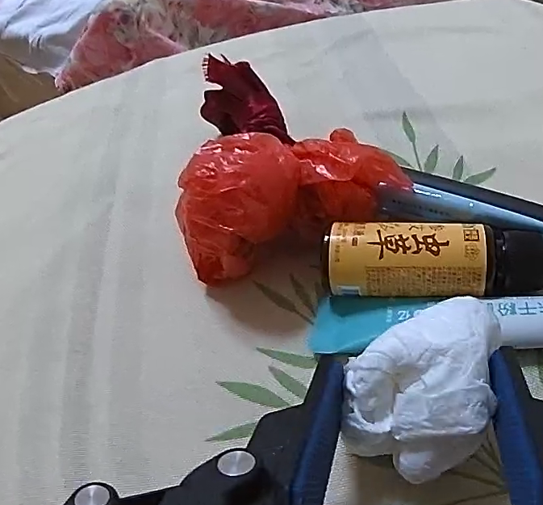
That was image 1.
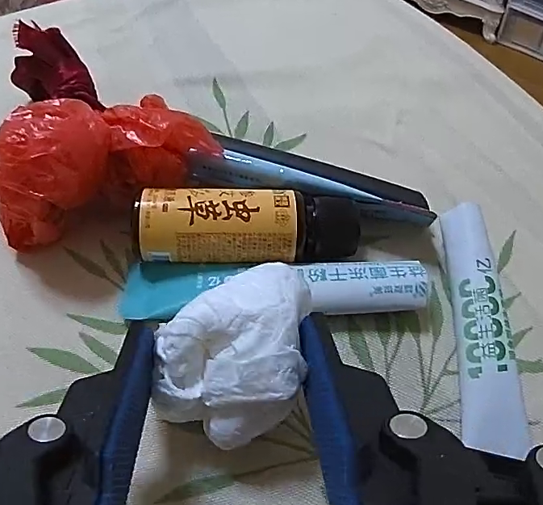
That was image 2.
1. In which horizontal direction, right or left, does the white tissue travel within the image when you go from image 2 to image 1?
Right
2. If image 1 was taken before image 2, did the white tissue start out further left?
No
